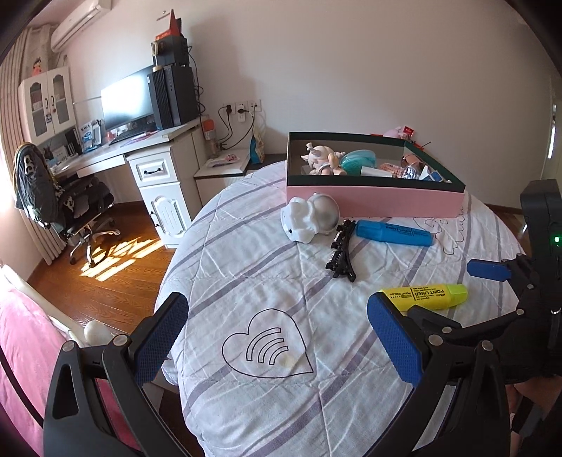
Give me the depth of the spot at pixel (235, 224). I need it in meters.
~0.273 meters

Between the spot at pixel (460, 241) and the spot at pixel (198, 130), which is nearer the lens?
the spot at pixel (460, 241)

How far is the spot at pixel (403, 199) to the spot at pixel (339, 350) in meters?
~0.216 meters

